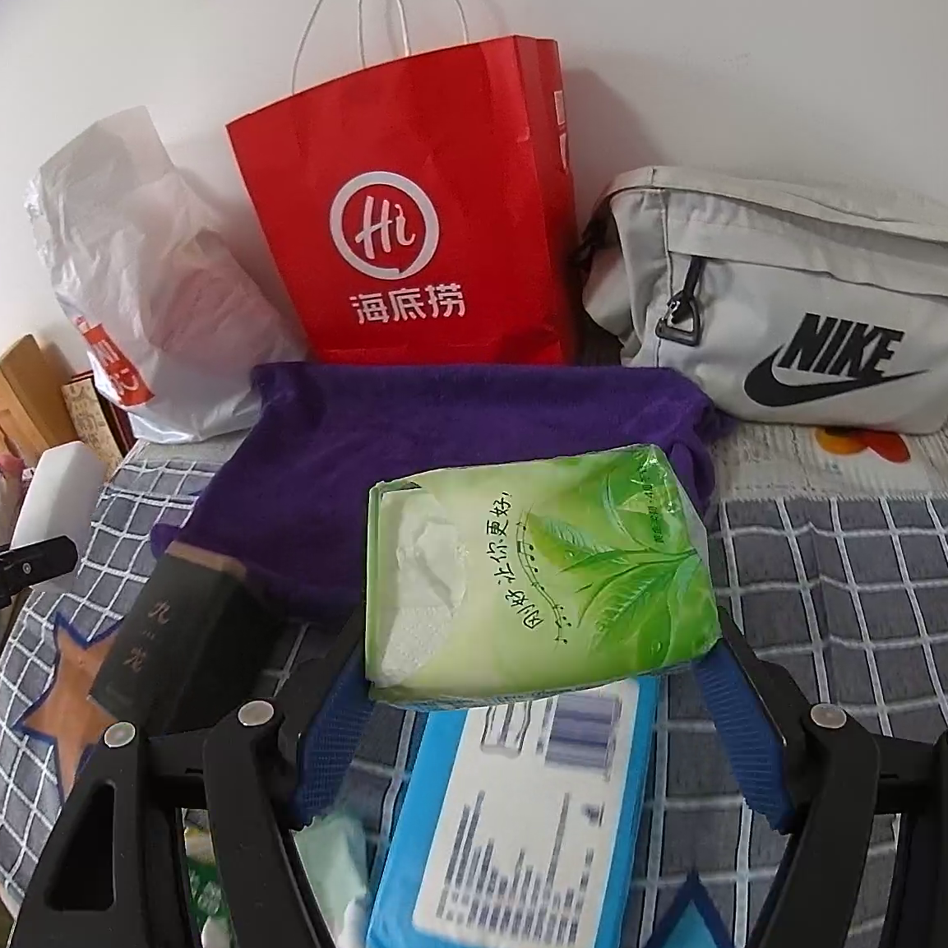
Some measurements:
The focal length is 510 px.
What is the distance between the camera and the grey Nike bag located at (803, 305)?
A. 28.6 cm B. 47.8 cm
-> A. 28.6 cm
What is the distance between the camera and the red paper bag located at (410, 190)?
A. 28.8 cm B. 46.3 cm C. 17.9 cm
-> A. 28.8 cm
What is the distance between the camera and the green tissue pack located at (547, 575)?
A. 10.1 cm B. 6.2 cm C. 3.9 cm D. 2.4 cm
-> A. 10.1 cm
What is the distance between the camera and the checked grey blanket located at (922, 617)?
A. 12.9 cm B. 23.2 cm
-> B. 23.2 cm
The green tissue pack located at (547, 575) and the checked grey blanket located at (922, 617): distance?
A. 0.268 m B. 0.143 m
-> A. 0.268 m
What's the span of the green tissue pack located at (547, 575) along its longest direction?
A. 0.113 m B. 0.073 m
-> B. 0.073 m
